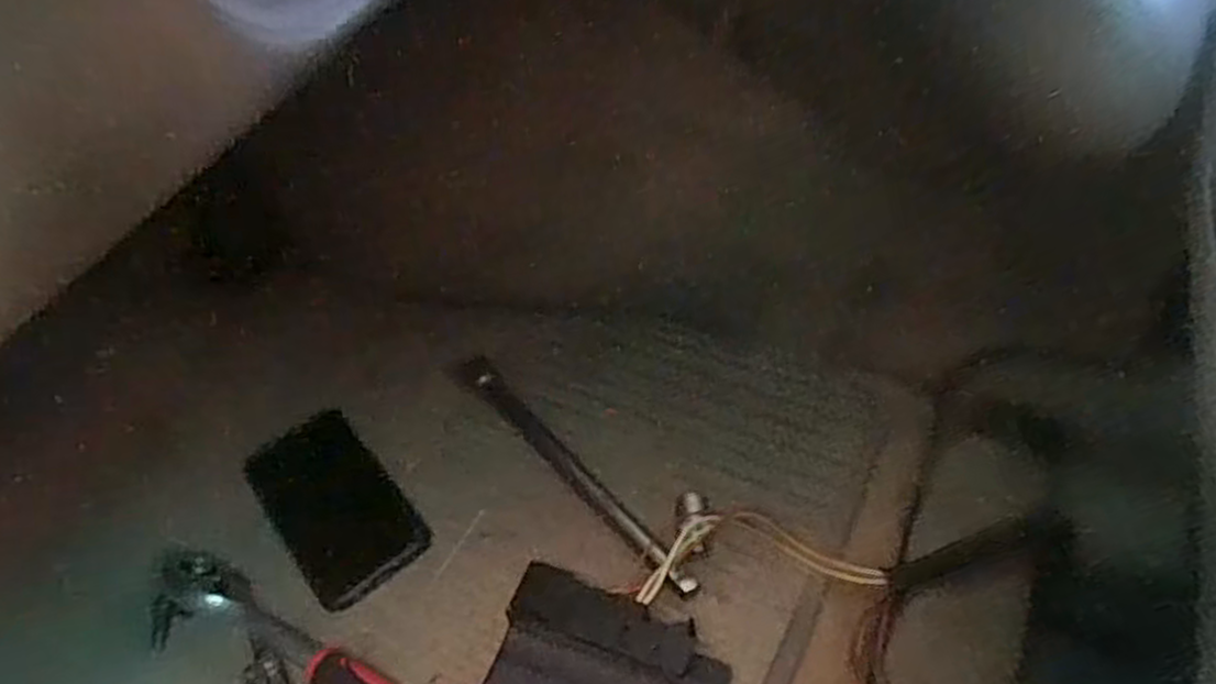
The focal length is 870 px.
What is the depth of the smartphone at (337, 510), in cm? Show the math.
Edges: (286, 431), (387, 580)
Real size across the line of sight ~ 12.6 cm
Size in pixels = sqrt((387 - 286)**2 + (580 - 431)**2) = 180 px
Depth = focal length * real size / size in pixels = 870 * 12.6 / 180 = 60.9 cm
